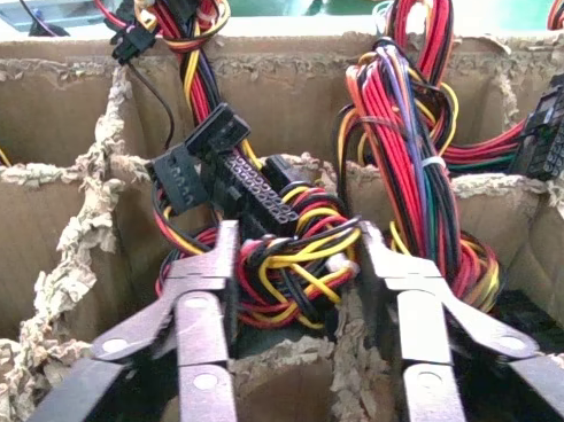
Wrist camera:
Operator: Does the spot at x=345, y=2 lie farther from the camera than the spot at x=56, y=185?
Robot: Yes
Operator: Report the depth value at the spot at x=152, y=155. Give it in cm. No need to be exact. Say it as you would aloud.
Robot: Twenty-seven centimetres
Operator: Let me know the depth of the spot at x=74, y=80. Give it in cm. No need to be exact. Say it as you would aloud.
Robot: Twenty-six centimetres
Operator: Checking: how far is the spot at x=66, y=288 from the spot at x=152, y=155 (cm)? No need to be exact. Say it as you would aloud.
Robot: Twelve centimetres
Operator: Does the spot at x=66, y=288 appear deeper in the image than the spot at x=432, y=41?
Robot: No
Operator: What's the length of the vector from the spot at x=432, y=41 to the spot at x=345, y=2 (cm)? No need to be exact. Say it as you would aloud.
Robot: Two hundred sixty-nine centimetres
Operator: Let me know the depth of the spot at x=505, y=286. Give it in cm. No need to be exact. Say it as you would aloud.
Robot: Twenty-two centimetres
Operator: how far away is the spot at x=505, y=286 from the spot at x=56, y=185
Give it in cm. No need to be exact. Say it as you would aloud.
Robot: Twenty centimetres
